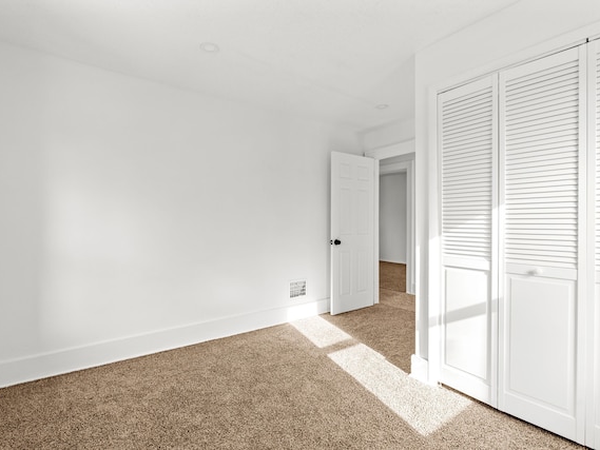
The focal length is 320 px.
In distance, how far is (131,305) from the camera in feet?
9.30

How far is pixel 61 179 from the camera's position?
2.51m

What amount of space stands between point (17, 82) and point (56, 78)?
25cm

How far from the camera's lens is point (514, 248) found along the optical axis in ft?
6.52

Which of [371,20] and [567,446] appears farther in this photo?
[371,20]

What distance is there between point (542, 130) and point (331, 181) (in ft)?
8.02

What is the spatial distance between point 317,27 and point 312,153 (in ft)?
6.47

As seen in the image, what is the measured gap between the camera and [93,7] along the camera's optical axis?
1932 millimetres

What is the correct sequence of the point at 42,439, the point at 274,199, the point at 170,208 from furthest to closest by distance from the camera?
the point at 274,199, the point at 170,208, the point at 42,439

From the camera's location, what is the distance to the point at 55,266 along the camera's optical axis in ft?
8.12

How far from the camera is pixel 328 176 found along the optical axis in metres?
4.27

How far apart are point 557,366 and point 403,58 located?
7.63 ft

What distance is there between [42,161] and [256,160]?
1.93 metres

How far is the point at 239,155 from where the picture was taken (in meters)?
3.49

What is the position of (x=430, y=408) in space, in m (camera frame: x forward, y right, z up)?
(2.10, 0.83, -1.17)

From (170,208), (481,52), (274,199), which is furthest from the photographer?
(274,199)

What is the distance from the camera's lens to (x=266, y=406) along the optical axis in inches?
82.8

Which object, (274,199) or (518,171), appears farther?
(274,199)

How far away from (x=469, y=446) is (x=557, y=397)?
0.56m

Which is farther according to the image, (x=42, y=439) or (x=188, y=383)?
(x=188, y=383)

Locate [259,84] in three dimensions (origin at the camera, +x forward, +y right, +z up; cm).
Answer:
(305, -38, 133)

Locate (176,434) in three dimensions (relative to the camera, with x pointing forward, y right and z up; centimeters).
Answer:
(180, -70, -119)

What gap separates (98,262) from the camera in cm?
267
